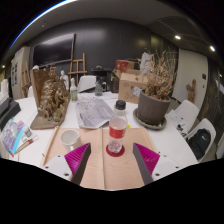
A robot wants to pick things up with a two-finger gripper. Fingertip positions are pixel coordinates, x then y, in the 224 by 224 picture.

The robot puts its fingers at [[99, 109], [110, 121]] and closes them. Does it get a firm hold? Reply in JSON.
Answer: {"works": false, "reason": "misses"}

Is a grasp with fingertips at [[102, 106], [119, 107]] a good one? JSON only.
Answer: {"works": false, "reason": "finger_hits_object"}

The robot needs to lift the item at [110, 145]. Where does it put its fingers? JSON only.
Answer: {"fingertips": [[110, 111], [128, 113]]}

